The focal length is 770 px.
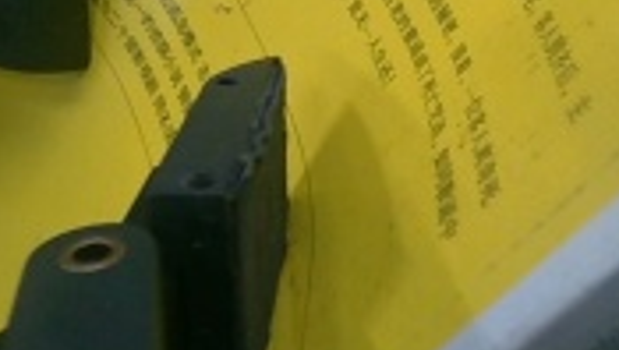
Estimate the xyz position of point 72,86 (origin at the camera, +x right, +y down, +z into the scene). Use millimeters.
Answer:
(-47, -18, 156)

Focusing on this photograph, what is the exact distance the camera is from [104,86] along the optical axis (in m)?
0.152

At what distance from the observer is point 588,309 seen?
0.217ft

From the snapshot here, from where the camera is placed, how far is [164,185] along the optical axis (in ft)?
0.242

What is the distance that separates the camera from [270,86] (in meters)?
0.093

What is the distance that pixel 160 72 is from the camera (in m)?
0.144

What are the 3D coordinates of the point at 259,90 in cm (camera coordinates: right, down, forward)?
(-0.6, -1.0, 9.2)

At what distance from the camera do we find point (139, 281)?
0.066m

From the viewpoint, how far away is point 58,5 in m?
0.146

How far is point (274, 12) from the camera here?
0.429 feet

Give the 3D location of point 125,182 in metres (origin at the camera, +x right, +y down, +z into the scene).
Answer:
(-0.034, 0.001, 0.149)

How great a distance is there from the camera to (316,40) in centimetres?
12.5

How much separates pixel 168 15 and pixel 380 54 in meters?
0.048
